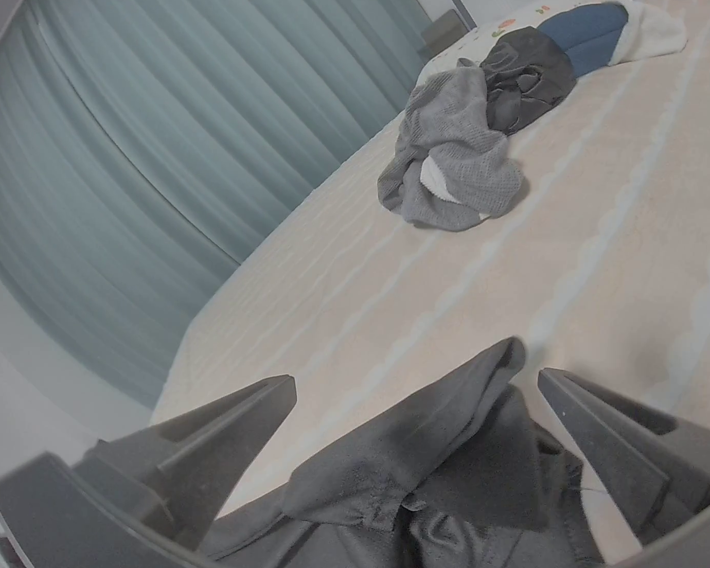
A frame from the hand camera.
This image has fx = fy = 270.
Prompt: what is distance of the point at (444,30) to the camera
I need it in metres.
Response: Estimated at 0.887 metres.

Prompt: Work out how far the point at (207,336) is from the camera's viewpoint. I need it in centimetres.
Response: 76.7 centimetres, roughly.

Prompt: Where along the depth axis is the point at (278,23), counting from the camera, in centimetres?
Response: 91.9 centimetres or so.

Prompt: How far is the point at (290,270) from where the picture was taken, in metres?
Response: Around 0.547 metres.

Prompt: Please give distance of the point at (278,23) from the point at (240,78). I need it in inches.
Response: ~13.0 inches

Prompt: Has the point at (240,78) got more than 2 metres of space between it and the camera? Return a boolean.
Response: false

